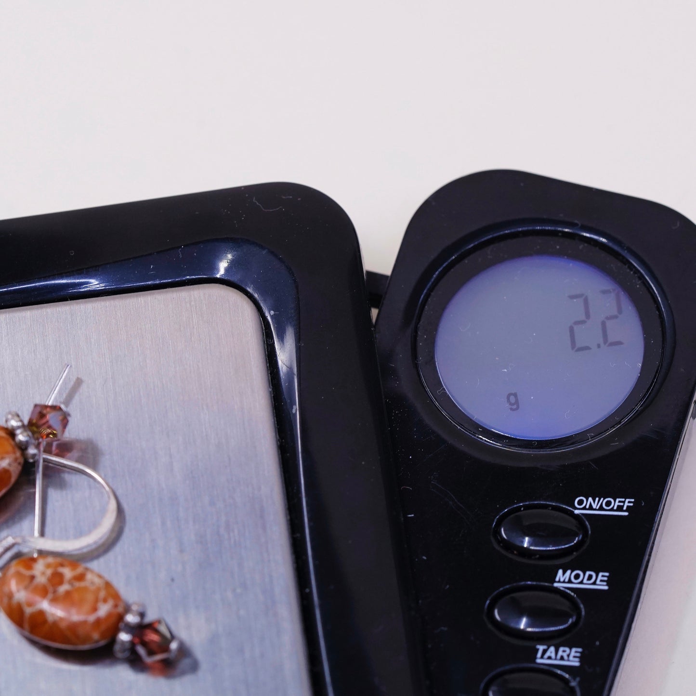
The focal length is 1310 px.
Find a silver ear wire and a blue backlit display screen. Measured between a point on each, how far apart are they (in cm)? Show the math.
Silver ear wire: pixel (40, 463), depth ≈ 13.3 cm
Blue backlit display screen: pixel (539, 347), depth ≈ 14.7 cm
Difference across the image ≈ 5.4 cm
Depth difference = 14.7 - 13.3 = 1.4 cm
Straight-line distance = √(difference across the image² + depth difference²) = √(5.4² + 1.4²) = 5.6 cm
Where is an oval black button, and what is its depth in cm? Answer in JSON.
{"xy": [541, 531], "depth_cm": 13.8}
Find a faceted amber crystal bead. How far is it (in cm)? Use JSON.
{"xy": [47, 422], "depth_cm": 13.2}
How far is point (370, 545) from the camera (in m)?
0.134
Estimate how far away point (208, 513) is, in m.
0.132
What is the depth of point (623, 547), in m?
0.137
